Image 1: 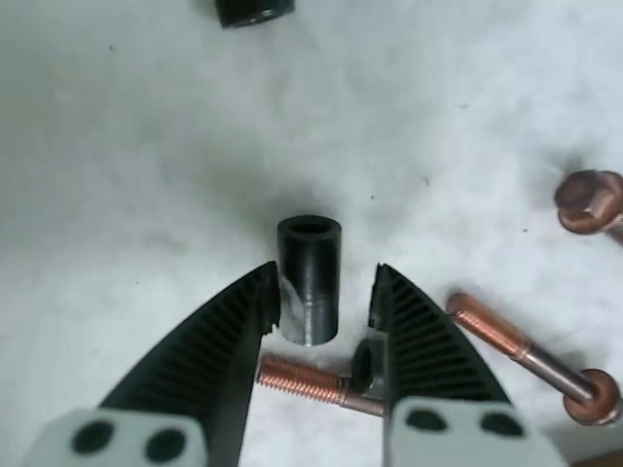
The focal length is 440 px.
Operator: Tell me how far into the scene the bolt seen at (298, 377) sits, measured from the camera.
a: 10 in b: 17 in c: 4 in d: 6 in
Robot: d
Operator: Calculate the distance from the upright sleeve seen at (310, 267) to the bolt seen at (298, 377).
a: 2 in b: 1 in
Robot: a
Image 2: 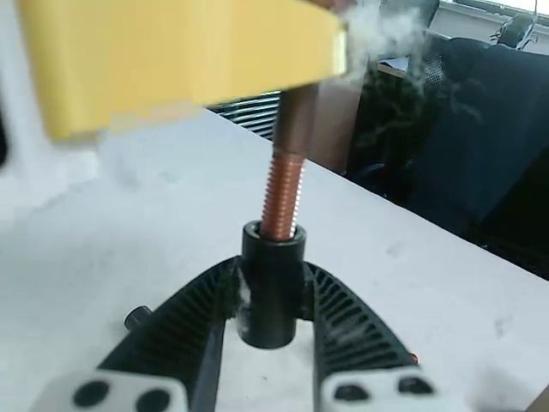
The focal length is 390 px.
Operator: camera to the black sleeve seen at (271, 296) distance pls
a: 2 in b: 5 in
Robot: b
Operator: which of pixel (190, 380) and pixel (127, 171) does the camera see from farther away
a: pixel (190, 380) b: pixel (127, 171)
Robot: b
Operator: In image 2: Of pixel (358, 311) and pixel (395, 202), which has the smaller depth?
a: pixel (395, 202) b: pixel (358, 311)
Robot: b
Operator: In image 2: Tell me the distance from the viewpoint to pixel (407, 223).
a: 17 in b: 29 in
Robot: a
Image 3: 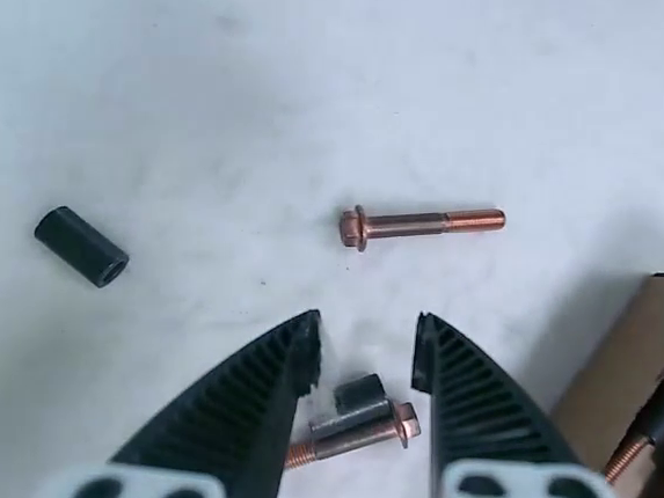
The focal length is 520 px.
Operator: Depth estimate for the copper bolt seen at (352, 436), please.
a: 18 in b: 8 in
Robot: b
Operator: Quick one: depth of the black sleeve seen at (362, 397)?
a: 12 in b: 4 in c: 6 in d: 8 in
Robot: d
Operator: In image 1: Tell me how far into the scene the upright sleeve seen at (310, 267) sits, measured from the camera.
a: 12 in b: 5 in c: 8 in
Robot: b
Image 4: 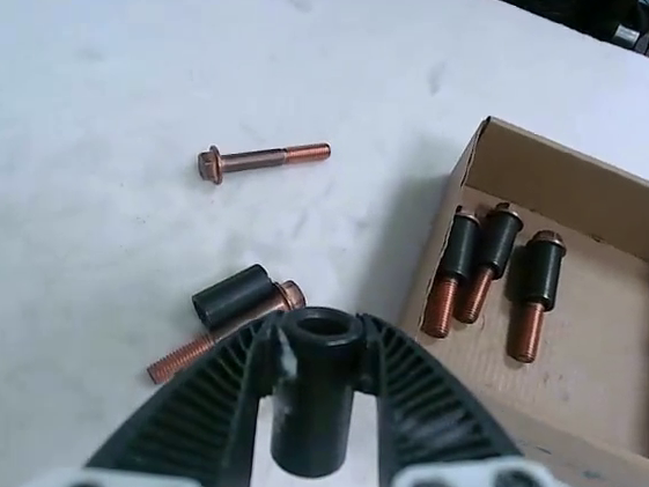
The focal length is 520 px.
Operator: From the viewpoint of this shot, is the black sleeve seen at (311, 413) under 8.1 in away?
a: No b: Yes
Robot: b
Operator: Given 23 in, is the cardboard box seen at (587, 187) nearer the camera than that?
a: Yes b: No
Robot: a
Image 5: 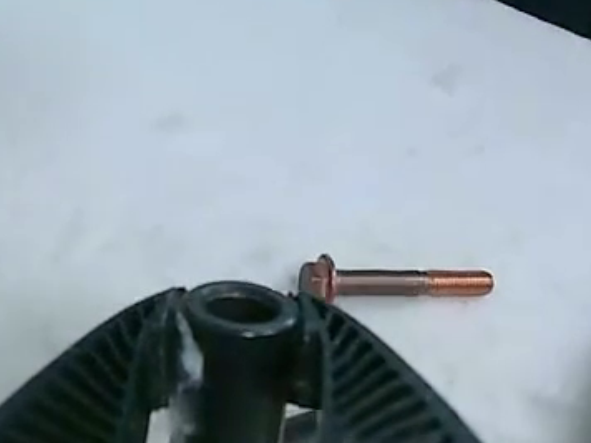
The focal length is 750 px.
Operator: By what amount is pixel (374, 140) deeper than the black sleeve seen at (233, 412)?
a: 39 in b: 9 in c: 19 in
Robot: b
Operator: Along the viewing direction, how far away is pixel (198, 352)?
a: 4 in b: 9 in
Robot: a
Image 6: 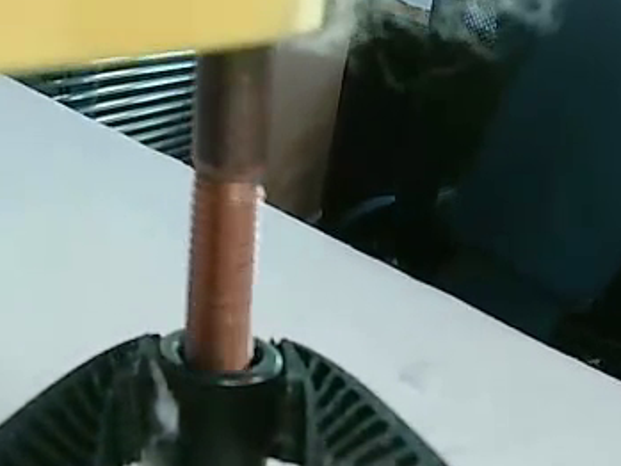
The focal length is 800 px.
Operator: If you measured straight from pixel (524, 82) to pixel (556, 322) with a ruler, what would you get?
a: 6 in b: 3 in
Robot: a
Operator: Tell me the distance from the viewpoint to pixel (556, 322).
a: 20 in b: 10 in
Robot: a
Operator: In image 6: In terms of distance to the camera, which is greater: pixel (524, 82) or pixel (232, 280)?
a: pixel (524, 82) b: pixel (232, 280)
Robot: a
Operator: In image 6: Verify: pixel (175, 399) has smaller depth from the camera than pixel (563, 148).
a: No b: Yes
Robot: b
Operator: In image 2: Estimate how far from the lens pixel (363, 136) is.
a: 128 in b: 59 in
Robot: b
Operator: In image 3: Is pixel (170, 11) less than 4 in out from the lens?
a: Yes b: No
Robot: b
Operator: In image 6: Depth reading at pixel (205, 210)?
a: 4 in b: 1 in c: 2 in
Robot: a
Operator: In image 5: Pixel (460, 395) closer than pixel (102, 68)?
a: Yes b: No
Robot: a
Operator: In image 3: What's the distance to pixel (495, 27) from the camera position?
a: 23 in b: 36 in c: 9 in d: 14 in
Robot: c
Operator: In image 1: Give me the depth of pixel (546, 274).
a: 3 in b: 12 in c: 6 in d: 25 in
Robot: c
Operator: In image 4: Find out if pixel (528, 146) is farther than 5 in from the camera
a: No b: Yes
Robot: b
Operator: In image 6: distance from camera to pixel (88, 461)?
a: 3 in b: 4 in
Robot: b
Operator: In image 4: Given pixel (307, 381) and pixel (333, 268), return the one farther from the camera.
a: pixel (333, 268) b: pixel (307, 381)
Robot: a
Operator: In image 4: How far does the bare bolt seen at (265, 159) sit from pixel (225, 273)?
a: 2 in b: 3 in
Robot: b
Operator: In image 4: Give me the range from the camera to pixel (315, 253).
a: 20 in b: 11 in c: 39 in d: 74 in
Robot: b
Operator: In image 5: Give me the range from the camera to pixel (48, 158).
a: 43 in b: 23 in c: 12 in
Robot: c
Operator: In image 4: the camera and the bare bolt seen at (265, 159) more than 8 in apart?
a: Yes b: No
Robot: a
